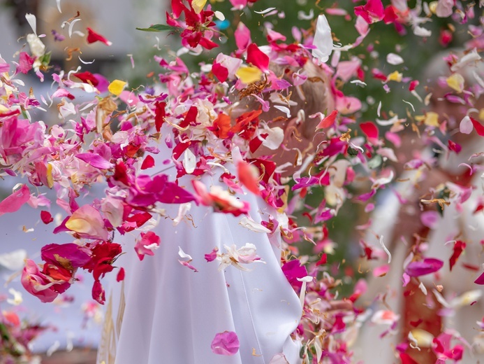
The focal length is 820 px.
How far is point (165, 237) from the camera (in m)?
1.216
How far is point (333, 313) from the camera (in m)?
1.652
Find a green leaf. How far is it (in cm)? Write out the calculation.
Position in the image: (158, 28)
Edge pixels: (136, 28), (176, 28)
Span in the image = 176 − 136 = 40 px
Real span ≈ 6.0 cm
Distance = focal length × real span ÷ span in the image = 820 × 6.0 ÷ 40 = 123.0 cm
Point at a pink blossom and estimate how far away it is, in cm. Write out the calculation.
Position in the image: (220, 199)
Edge pixels: (191, 183), (247, 212)
Span in the image = √((247 − 191)² + (212 − 183)²) = 63 px
Real span ≈ 7.5 cm
Distance = focal length × real span ÷ span in the image = 820 × 7.5 ÷ 63 = 97.6 cm
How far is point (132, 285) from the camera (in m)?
1.233
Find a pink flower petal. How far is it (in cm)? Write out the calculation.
Position in the image: (95, 160)
Edge pixels: (76, 154), (112, 166)
Span in the image = √((112 − 76)² + (166 − 154)²) = 38 px
Real span ≈ 5.3 cm
Distance = focal length × real span ÷ span in the image = 820 × 5.3 ÷ 38 = 114.4 cm
